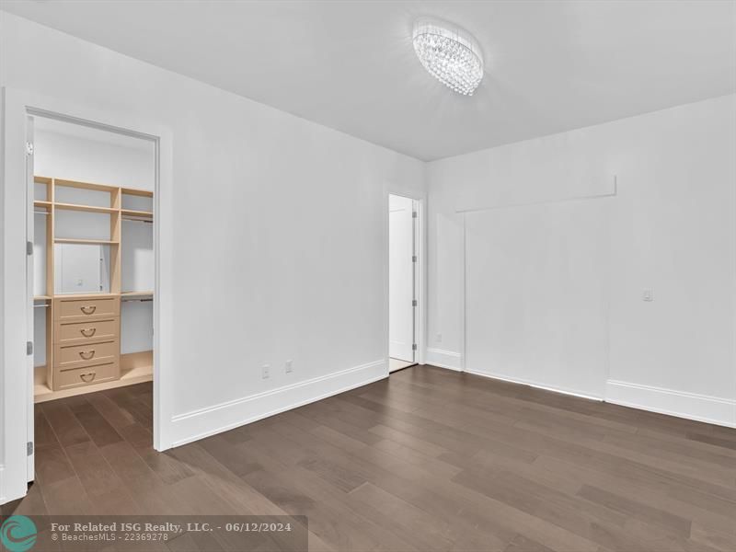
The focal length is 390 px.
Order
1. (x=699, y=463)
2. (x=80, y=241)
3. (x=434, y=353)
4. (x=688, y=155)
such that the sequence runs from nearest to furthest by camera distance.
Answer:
(x=699, y=463), (x=688, y=155), (x=80, y=241), (x=434, y=353)

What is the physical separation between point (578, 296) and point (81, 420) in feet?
16.2

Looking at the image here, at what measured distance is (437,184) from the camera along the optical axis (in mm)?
5367

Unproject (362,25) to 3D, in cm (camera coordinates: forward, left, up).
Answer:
(235, 4, 149)

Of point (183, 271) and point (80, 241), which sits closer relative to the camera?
point (183, 271)

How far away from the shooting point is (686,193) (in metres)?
3.52

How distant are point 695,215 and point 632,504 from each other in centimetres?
261

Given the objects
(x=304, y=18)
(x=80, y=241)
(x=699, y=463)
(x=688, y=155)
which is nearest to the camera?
(x=304, y=18)

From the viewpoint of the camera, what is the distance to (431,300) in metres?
5.43

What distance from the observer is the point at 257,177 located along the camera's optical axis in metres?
3.48

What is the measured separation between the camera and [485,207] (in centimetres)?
489

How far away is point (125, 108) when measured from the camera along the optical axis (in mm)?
2725

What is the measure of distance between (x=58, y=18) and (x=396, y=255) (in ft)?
14.0

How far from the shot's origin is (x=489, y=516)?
7.02 ft

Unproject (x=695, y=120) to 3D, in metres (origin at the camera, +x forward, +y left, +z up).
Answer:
(3.47, -2.88, 1.37)

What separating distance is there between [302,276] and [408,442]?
1807 millimetres

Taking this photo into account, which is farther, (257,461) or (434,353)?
(434,353)

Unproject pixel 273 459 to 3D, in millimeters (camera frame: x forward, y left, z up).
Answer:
(2771, 664, -1293)

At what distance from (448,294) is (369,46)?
11.0ft

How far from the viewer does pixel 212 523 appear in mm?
2090

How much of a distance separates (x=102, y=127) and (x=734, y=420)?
5.40m

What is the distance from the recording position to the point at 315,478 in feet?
8.29

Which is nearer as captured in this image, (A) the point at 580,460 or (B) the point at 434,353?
(A) the point at 580,460
